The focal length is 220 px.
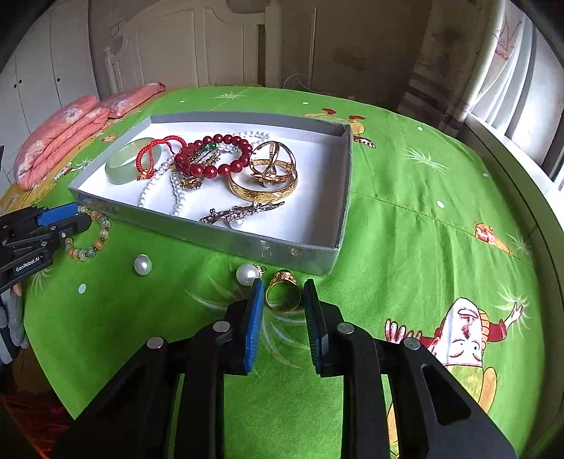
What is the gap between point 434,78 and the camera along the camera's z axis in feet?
1.495

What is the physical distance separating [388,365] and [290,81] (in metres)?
1.143

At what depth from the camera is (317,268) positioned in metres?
0.128

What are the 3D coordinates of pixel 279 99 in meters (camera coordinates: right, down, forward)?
(-0.009, -0.253, 0.355)

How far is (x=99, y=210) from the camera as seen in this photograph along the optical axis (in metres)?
0.159

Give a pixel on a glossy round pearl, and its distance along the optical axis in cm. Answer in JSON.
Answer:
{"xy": [247, 274], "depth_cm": 12.8}

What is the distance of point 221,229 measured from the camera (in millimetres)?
121

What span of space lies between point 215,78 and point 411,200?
127.3cm

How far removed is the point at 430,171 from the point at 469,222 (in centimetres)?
8.6

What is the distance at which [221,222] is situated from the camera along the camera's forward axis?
0.159 metres

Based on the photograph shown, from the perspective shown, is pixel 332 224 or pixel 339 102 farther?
pixel 339 102

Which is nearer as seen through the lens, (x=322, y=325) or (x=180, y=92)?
(x=322, y=325)

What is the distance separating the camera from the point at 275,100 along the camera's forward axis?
35.2cm

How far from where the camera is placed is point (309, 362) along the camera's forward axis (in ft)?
0.340

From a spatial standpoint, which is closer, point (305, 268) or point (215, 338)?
point (215, 338)

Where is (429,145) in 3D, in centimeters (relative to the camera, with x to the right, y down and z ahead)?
(24.1, -14.6, 27.9)

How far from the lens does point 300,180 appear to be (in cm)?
19.3

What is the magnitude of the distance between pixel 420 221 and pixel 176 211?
0.685ft

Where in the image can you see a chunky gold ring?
(283, 295)
